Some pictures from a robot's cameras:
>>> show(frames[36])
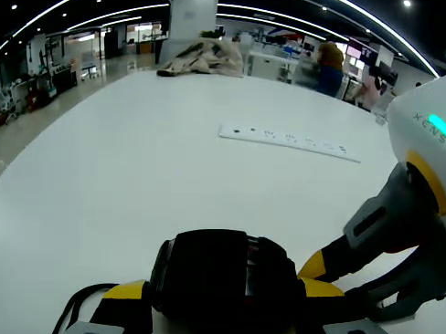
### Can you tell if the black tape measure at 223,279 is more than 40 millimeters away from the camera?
Yes

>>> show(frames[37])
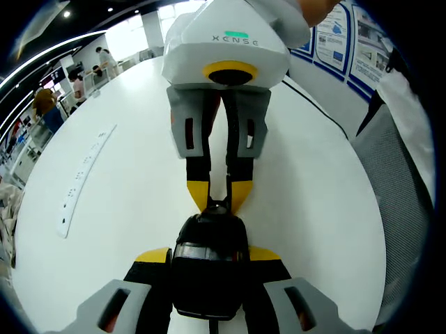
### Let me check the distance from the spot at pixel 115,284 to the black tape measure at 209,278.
Roughly 51 millimeters

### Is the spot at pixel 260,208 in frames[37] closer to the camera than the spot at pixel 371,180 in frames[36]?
Yes

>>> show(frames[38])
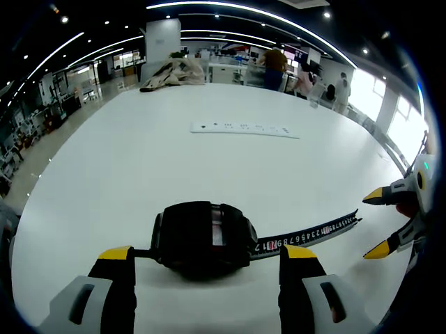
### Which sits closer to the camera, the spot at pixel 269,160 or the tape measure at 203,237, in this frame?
The tape measure at 203,237

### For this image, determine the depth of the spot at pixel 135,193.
Roughly 200 millimeters

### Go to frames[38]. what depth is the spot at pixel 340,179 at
Roughly 259 millimeters

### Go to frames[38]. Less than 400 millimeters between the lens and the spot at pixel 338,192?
Yes

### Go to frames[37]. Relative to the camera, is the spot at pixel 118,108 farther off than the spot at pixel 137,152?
Yes

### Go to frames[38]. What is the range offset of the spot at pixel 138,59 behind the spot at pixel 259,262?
Roughly 3463 millimeters

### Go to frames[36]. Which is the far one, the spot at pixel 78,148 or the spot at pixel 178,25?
The spot at pixel 178,25

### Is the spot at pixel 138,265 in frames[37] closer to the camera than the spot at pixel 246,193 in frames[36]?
Yes

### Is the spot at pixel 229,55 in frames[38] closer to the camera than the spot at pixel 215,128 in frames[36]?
No

